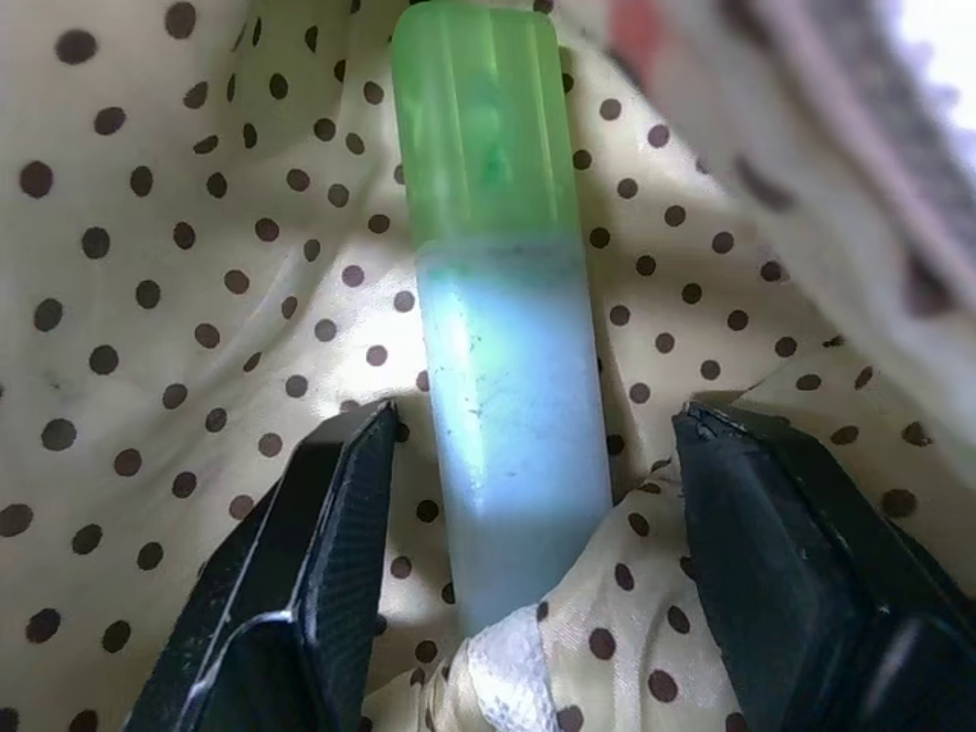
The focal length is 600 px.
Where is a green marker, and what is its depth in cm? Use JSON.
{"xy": [497, 307], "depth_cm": 9.0}
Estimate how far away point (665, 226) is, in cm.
10.7
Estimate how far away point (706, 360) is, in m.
0.107
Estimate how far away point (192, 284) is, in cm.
9.1
